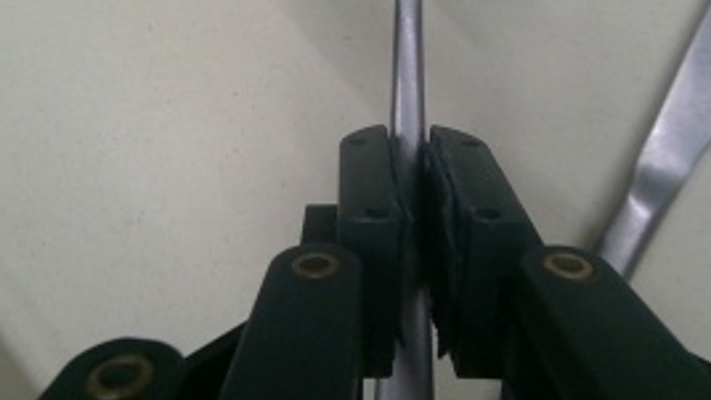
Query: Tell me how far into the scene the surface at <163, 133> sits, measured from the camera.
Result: Approx. 14.8 cm.
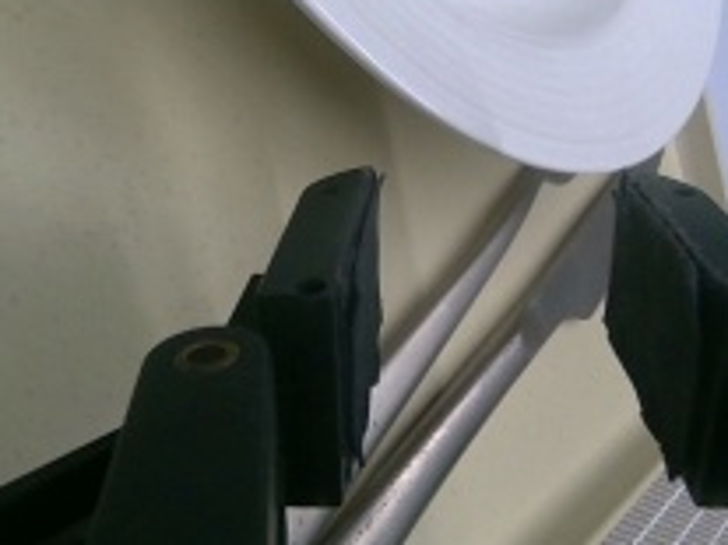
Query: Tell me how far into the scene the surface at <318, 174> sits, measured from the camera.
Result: Approx. 14.5 cm.
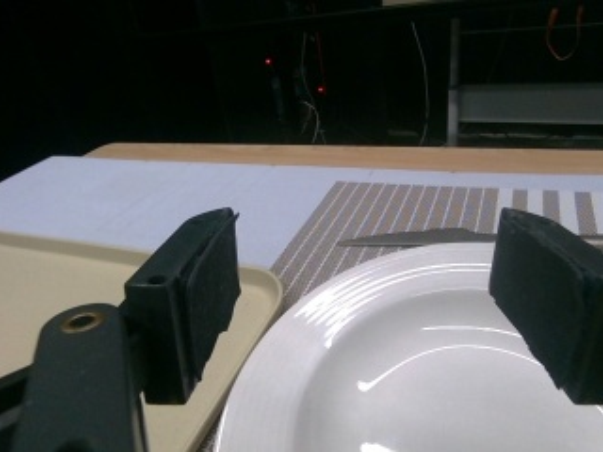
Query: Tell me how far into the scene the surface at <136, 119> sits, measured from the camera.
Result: Approx. 143.9 cm.
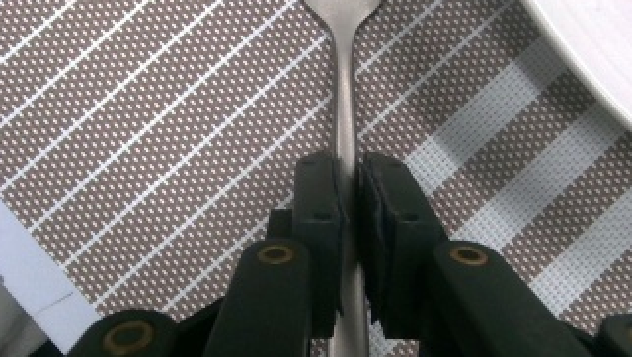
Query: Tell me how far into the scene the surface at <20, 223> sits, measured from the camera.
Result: Approx. 10.8 cm.
